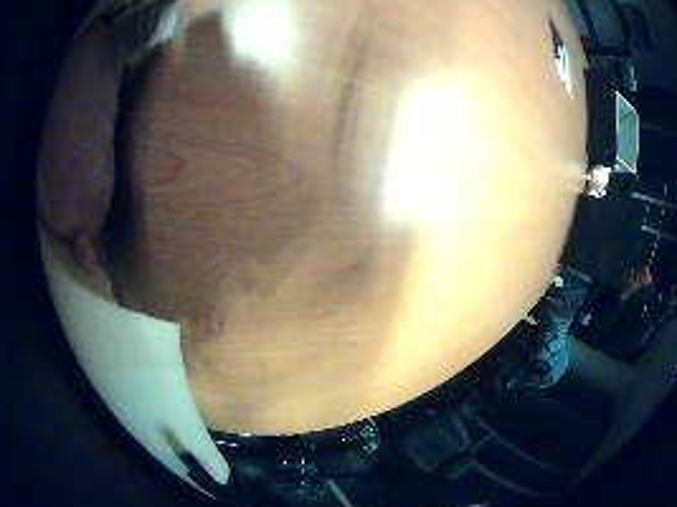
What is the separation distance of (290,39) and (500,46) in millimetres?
173

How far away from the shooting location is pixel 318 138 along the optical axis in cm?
7.1

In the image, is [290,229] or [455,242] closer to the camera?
[290,229]

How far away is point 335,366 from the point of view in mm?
155

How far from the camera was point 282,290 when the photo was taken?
4.09 inches

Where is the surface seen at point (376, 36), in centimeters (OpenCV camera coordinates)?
(1.2, -9.9, 4.9)

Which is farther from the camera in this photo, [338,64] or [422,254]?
[422,254]

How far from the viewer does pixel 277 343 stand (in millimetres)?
123

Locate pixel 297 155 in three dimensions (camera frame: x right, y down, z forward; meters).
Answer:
(-0.019, -0.040, 0.073)

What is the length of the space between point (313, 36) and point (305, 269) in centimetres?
11.0

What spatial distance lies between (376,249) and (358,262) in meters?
0.012

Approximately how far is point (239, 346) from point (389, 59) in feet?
0.603

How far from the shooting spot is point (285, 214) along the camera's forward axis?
85 mm

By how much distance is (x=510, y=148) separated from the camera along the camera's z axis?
10.5 cm

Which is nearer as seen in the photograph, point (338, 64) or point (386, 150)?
point (338, 64)

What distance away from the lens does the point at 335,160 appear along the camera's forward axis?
0.078m

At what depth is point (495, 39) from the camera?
0.049 metres
